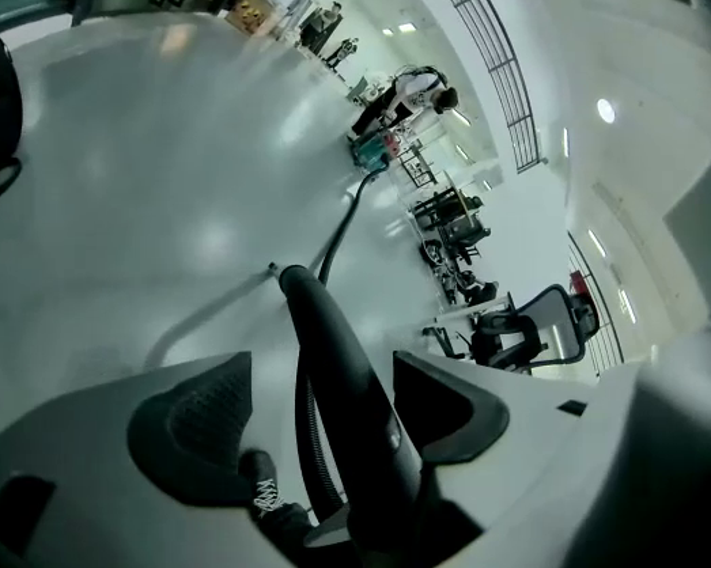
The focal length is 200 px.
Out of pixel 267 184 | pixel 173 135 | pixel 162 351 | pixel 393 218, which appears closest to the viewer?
pixel 162 351

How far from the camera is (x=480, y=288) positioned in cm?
412.5

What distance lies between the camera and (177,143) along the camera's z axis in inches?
17.56

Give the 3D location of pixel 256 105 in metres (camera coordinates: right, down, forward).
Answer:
(-0.565, -1.059, 0.853)

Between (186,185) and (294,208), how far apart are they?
478 mm

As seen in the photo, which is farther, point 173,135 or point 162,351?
point 173,135

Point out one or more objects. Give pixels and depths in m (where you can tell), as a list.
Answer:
- person (413, 94)
- distant cleaner (374, 152): 1.696 m

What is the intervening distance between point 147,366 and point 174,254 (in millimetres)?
288

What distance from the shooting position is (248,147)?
724 mm

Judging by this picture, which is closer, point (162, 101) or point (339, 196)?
point (162, 101)

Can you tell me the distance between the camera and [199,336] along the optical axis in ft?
1.409

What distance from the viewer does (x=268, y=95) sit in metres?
0.990

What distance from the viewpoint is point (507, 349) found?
47.71 inches

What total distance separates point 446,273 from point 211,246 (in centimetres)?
306.4

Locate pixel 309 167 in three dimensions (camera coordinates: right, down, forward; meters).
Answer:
(-0.267, -0.702, 1.094)

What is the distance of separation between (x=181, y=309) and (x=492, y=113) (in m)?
6.076

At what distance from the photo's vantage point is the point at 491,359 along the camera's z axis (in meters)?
1.260

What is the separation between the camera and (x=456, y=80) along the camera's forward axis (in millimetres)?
3386
